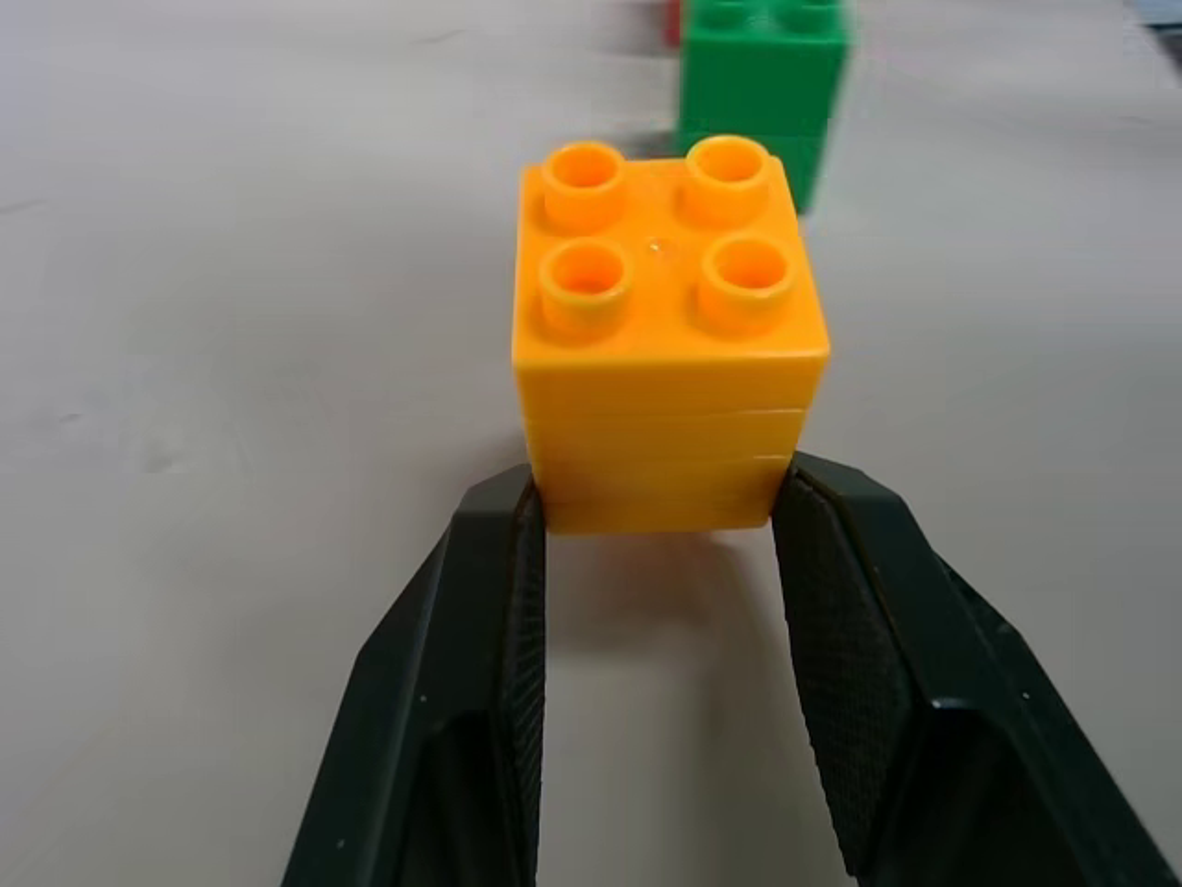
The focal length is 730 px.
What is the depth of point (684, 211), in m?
0.087
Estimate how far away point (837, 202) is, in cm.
15.3
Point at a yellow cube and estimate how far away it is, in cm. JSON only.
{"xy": [667, 353], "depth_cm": 7.7}
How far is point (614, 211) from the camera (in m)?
0.086
